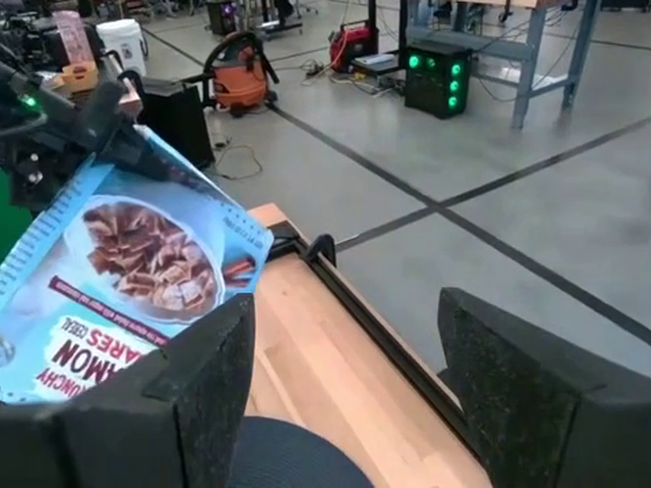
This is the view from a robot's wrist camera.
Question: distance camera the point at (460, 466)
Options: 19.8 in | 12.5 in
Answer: 19.8 in

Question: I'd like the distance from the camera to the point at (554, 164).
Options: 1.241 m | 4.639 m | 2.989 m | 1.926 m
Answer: 2.989 m

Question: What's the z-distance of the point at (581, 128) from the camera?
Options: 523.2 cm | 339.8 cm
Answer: 339.8 cm

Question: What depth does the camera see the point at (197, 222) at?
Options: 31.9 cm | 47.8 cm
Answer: 47.8 cm

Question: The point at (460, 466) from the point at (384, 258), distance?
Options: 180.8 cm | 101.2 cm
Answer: 180.8 cm

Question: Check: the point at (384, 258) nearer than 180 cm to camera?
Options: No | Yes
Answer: No

